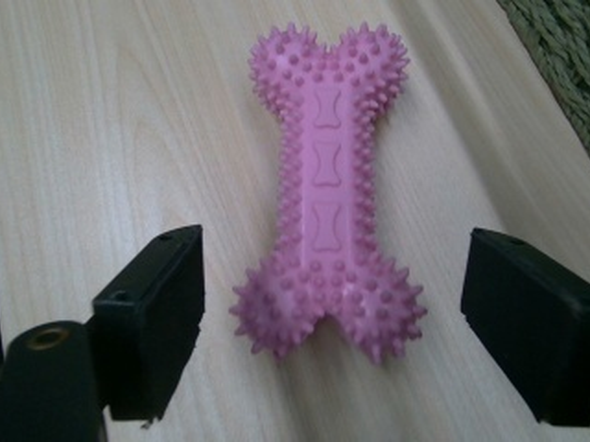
Q1. Is the surface at 410,240 at less than 6.3 cm from the camera? Answer yes or no.
A1. No.

Q2. Range to the surface at 546,328 (cm)? Number only.
A2. 7.0

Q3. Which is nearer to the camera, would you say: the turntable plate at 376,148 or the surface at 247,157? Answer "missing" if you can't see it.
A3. missing

